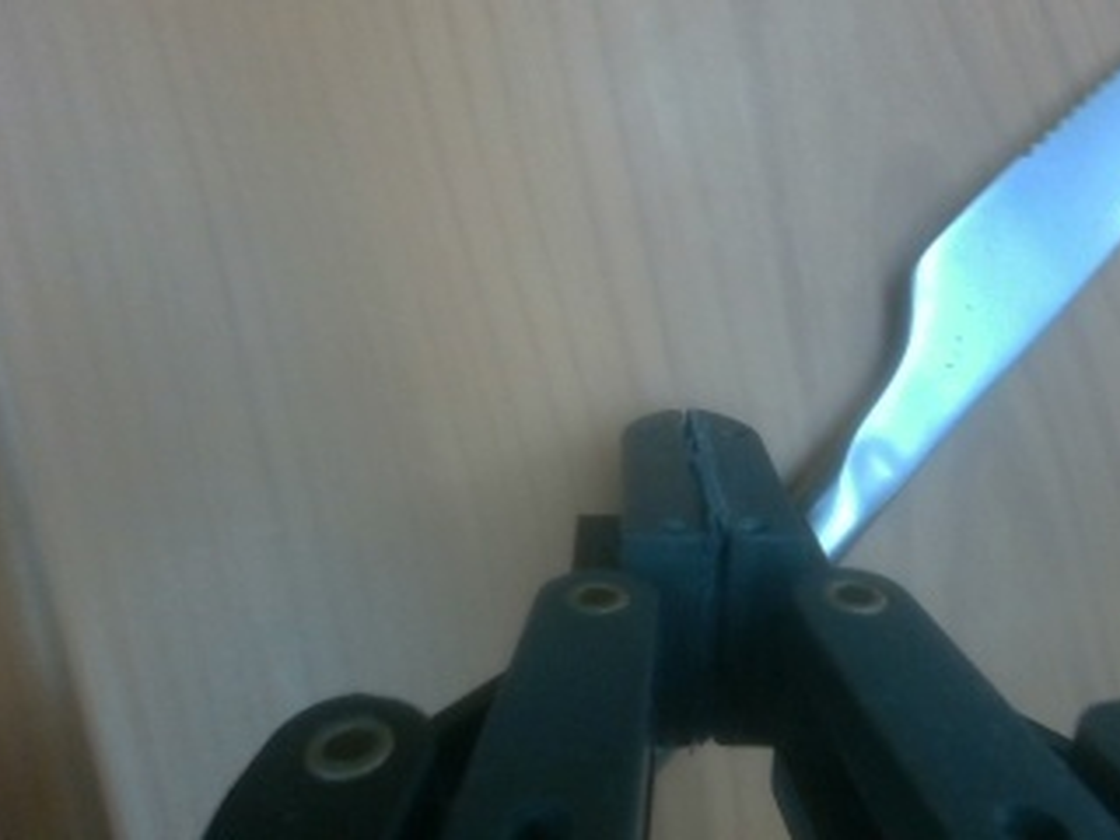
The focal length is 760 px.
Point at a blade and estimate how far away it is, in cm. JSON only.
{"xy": [1079, 194], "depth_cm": 12.1}
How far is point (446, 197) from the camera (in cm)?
11.4
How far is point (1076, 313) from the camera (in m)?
0.122
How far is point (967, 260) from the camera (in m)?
0.120
